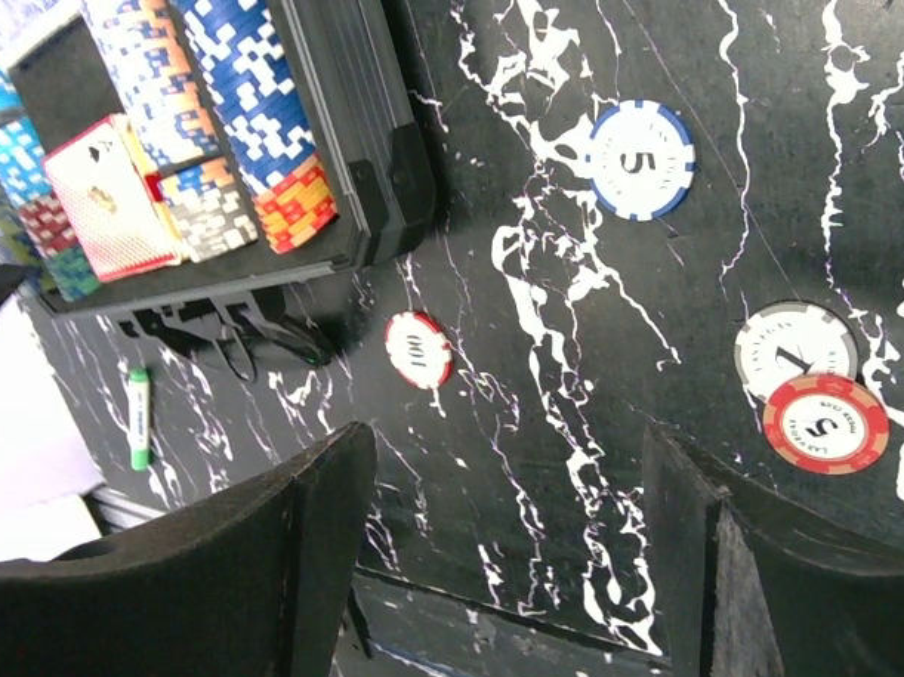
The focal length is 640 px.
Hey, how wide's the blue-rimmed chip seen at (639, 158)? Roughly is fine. I'd estimate 38 mm.
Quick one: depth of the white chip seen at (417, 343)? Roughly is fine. It's 314 mm away.
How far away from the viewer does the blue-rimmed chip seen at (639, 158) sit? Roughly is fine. The blue-rimmed chip seen at (639, 158) sits about 218 mm away.
